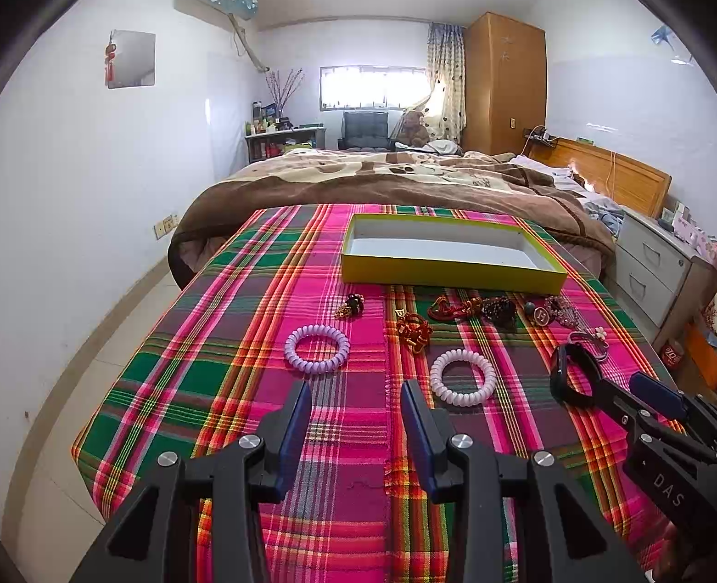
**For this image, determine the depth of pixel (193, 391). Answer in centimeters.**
The depth is 18.1 centimeters.

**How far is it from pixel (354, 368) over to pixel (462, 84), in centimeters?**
About 319.6 centimeters.

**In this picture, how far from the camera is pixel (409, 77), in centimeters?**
Approximately 235.8 centimeters.

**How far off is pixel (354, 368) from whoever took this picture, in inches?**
Around 8.3 inches.

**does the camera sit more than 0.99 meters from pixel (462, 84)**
Yes.

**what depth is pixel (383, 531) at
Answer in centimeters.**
Roughly 10.8 centimeters.

